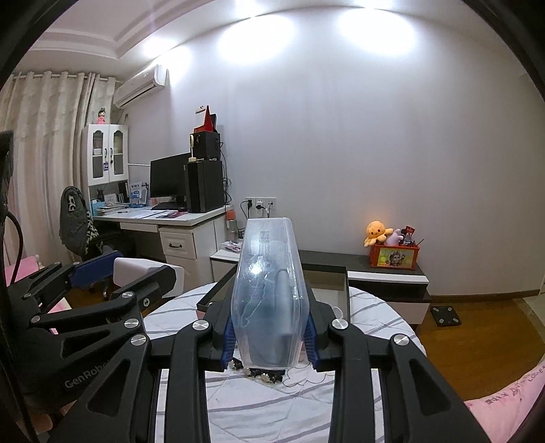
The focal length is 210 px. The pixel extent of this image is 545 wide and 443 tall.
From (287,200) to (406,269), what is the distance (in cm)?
95.3

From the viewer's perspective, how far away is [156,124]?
1.69m

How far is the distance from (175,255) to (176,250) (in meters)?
0.04

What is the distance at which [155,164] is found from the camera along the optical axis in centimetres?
161.7

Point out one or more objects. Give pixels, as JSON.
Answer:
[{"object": "clear plastic case", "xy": [269, 290]}]

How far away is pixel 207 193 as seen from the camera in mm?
1378

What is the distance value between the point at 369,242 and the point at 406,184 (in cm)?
48.8

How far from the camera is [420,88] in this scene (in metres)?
0.93

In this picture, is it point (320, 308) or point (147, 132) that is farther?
point (147, 132)

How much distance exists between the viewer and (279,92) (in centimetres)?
127.8

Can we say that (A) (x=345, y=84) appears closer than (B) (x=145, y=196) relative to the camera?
Yes

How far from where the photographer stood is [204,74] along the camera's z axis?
1.40 meters

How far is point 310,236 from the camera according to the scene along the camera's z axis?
1499 mm

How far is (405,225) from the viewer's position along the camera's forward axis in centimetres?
124.5

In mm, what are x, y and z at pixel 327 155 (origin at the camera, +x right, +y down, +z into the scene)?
(398, -527, 1307)

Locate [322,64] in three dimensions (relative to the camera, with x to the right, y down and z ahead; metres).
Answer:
(0.389, -1.220, 1.119)

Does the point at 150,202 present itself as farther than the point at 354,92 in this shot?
Yes

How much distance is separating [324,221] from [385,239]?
451mm
